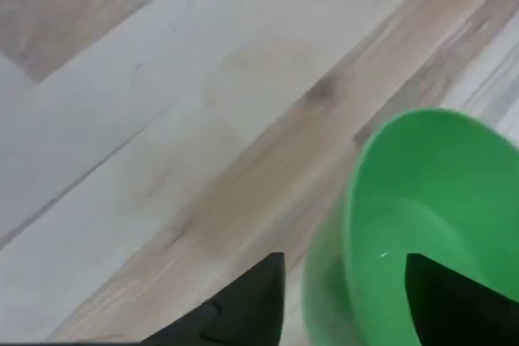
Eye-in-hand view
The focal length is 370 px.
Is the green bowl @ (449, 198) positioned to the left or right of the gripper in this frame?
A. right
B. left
A. right
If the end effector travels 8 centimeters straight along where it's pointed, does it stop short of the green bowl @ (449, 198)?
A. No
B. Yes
A. No
